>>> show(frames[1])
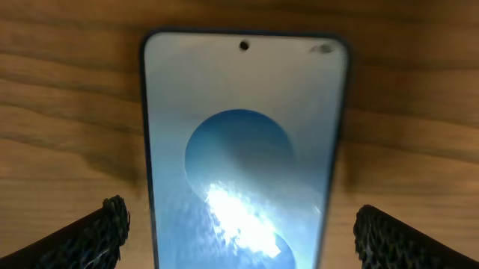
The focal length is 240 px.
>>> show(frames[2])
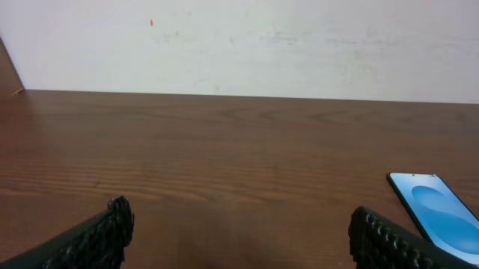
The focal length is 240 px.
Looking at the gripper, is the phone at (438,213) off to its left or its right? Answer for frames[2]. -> To center on the phone at (438,213), the arm must translate right.
